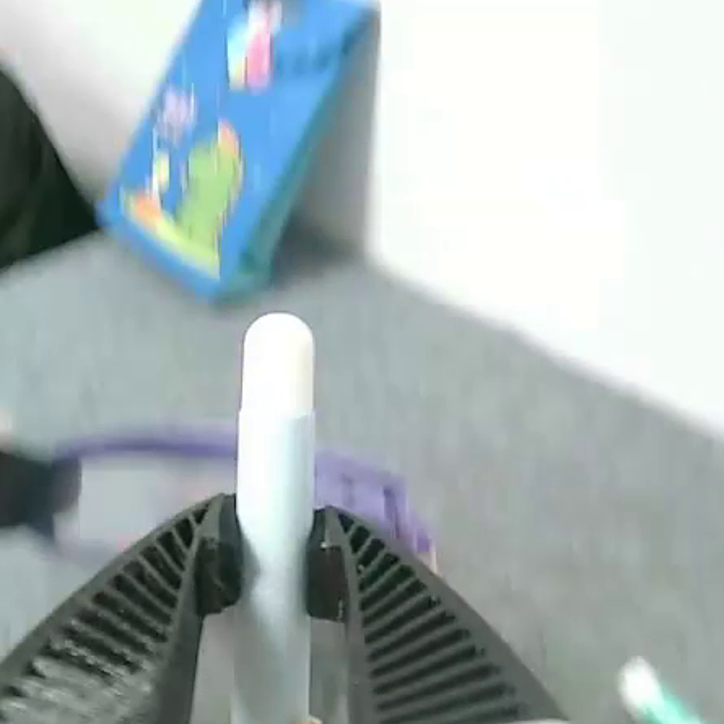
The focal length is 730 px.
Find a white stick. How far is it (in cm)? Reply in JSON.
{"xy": [277, 423], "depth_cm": 11.7}
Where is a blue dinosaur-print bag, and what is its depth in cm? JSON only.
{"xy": [202, 196], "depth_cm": 65.6}
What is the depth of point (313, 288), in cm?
66.8
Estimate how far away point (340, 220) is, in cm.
71.3
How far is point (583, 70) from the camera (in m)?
0.481
